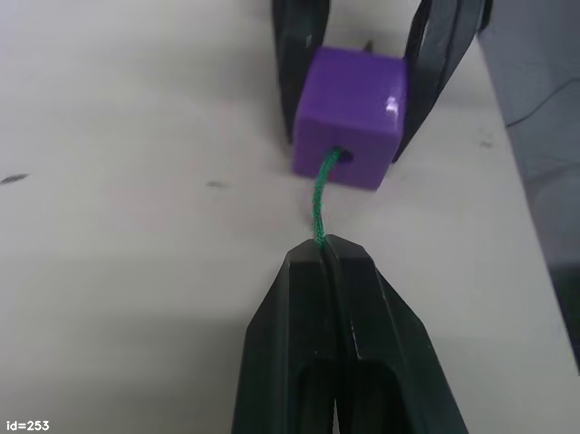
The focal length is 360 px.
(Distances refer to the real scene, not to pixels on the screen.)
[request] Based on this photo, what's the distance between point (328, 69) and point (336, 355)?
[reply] 8.0 cm.
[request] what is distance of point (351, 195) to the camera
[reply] 11.5 cm.
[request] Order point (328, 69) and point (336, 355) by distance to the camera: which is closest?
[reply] Point (336, 355).
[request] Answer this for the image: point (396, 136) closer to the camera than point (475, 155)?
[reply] Yes.
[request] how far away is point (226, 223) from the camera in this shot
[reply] 10.9 cm.
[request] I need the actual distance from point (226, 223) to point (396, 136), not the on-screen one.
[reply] 5.5 cm.
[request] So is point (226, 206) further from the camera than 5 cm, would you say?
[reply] Yes.
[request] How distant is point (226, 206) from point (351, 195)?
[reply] 4.0 cm.
